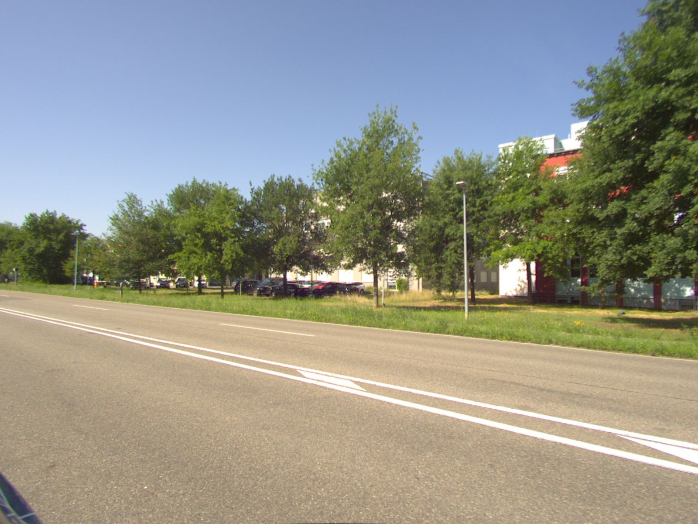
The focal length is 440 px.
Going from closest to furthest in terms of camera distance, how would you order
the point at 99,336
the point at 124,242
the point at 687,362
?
the point at 687,362
the point at 99,336
the point at 124,242

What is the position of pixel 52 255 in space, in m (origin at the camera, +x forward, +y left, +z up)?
(60.42, 41.94, 0.93)

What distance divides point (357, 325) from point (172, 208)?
35269mm

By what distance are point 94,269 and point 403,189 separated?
35498 millimetres

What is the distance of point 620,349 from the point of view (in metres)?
9.81

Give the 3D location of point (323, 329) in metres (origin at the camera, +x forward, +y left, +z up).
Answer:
(13.21, 0.80, -1.98)

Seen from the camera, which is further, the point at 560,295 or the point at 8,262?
the point at 8,262

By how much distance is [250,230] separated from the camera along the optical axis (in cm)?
3657

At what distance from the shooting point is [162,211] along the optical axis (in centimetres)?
4867

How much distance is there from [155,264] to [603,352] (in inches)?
1652

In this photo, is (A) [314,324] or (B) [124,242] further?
(B) [124,242]

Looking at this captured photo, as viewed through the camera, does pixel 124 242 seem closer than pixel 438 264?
No

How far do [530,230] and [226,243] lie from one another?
2346 cm

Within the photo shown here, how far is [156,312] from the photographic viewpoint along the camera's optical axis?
19058 millimetres

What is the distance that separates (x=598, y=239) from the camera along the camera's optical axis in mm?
17192

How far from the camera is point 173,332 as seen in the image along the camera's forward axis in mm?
10973

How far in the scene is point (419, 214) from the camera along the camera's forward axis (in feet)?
86.4

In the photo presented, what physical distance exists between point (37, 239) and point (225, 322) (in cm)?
6233

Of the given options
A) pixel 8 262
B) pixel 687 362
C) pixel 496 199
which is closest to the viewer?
pixel 687 362

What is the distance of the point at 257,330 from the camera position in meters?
12.4

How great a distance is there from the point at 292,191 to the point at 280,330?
25069 mm

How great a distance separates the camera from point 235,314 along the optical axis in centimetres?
1805

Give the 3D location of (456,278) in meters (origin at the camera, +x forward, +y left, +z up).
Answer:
(33.67, -8.26, -1.20)
